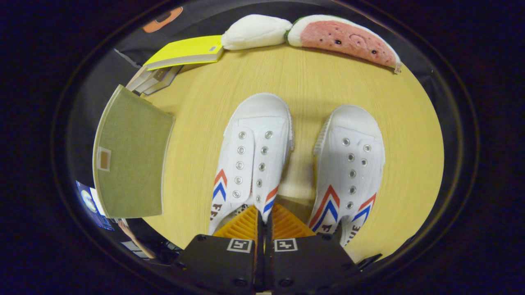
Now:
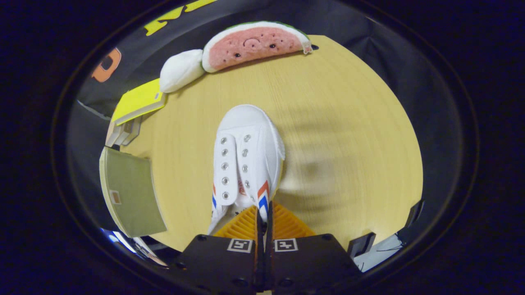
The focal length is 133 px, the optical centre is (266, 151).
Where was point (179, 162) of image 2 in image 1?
[219, 134]
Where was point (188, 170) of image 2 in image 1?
hidden
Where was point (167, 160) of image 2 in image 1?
[200, 125]
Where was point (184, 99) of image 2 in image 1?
[249, 61]
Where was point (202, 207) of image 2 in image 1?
hidden
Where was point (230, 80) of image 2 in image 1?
[318, 62]
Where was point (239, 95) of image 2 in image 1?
[330, 81]
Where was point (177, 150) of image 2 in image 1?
[223, 116]
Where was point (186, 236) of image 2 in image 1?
[188, 228]
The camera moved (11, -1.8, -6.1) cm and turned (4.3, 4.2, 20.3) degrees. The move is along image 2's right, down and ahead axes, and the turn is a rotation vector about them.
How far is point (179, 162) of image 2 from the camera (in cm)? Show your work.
In image 1: (219, 134)
Lens distortion: too large to triangulate
Estimated depth ~ 25.8 cm
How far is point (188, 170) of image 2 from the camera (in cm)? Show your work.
In image 1: hidden, so can't triangulate
Estimated depth ~ 24.7 cm
